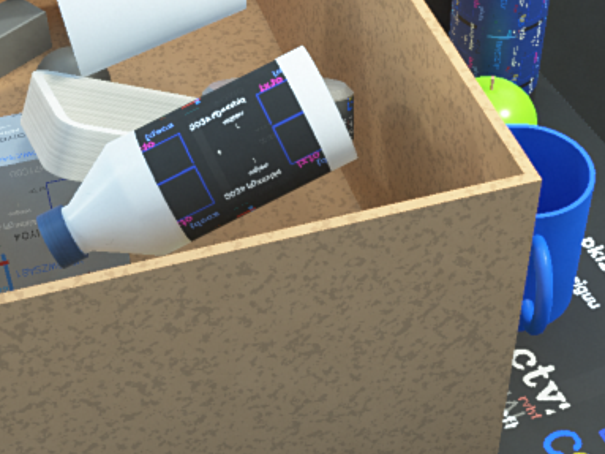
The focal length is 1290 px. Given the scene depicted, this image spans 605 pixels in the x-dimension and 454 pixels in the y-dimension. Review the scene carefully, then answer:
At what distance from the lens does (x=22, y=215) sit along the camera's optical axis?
2.551ft

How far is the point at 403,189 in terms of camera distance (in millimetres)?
783

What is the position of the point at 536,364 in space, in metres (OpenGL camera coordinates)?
(0.146, -0.086, -0.798)

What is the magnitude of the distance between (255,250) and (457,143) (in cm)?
15.8

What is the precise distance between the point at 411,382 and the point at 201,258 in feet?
0.530

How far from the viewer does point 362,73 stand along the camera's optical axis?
32.06 inches

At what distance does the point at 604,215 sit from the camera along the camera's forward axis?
35.13 inches

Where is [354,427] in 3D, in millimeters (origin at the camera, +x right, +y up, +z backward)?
(28, -106, -677)

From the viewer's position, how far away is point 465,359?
0.666 meters

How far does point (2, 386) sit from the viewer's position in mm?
573

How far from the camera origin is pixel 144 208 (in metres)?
0.623

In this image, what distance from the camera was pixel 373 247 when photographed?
58.5 centimetres
